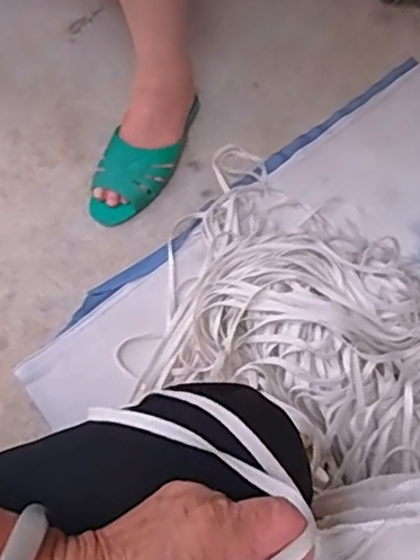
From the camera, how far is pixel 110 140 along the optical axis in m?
0.90

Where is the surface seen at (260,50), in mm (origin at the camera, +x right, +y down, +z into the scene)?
(79, -358, 1023)

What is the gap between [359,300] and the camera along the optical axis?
0.71 metres

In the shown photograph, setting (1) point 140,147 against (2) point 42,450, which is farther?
(1) point 140,147

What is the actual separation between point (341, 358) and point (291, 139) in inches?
15.74

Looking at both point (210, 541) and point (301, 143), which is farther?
point (301, 143)

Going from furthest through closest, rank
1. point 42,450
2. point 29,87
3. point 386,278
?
point 29,87 > point 386,278 > point 42,450

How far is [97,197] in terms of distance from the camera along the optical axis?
0.89 meters

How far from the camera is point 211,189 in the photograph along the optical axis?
90.9 cm

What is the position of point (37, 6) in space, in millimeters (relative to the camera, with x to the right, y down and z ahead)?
(-280, -446, 1068)

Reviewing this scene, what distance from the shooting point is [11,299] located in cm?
85.7

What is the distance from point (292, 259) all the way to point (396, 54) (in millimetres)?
462

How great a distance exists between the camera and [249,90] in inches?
39.23

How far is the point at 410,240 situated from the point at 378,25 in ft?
1.30

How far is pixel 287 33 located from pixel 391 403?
2.083ft

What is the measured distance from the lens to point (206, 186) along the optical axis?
2.998ft

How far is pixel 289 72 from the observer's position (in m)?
1.00

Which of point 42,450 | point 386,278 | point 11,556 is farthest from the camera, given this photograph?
point 386,278

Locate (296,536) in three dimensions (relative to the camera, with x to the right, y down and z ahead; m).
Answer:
(0.039, 0.115, 0.304)

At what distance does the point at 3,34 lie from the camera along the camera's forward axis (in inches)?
41.23

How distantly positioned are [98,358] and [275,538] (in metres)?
0.54

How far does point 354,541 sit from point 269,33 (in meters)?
0.86
